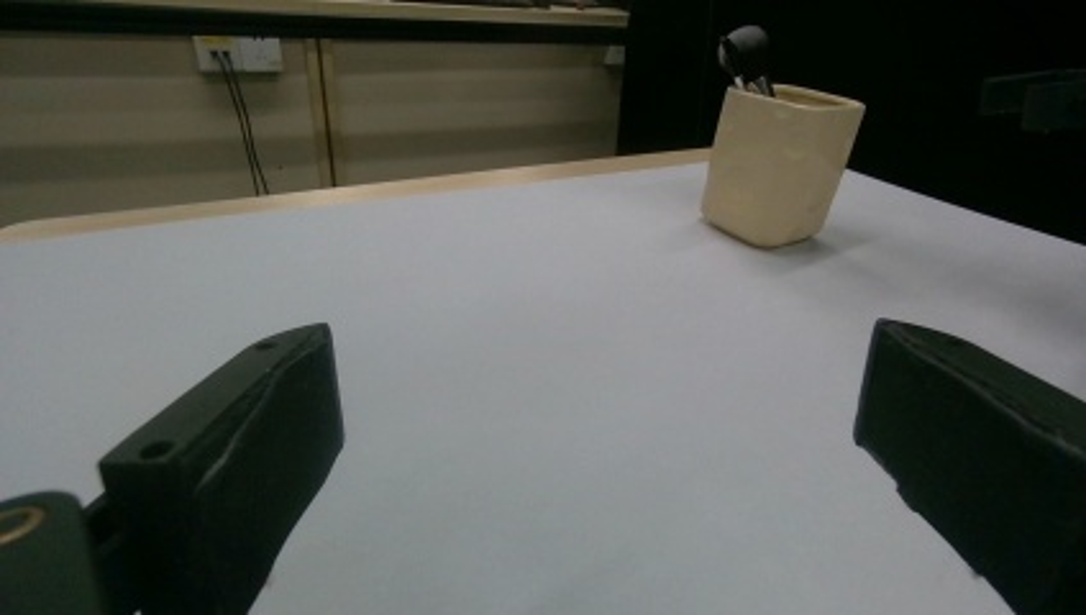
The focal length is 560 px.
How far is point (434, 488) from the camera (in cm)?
21.4
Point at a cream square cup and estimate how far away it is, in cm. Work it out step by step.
Pixel: (785, 134)
Endpoints: (714, 147), (839, 183)
Size in the image = sqrt((839 - 714)**2 + (183 - 147)**2) = 130 px
Real size ~ 9.8 cm
Depth = focal length * real size / size in the image = 560 * 9.8 / 130 = 42.2 cm
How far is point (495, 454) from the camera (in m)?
0.231
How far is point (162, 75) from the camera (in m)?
1.191
